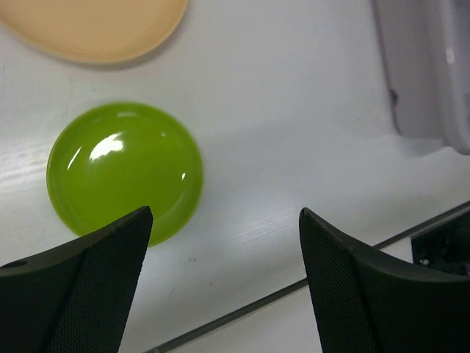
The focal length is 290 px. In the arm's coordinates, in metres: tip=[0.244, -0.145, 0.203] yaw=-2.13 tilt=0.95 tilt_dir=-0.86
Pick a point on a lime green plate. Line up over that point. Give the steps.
Lime green plate: pixel (125, 157)
Spot straight below the gripper: (165, 194)
Offset right in the image ≈ -0.042 m
Offset up in the image ≈ 0.040 m
Image right, in the arm's axes = (cos(yaw), sin(yaw)) = (cos(-2.13), sin(-2.13)) = (-0.531, -0.848)
Image up, in the arm's axes = (-sin(yaw), cos(yaw)) = (0.848, -0.531)
Move = offset right × image right + offset up × image up = -0.042 × (-0.531, -0.848) + 0.040 × (0.848, -0.531) = (0.056, 0.014) m
Goal = tip + move = (0.244, -0.145) + (0.056, 0.014) = (0.300, -0.131) m
Distance to move = √(0.056² + 0.014²) = 0.058 m
Already lined up (within 0.02 m)? 0.058 ≥ 0.02, so no
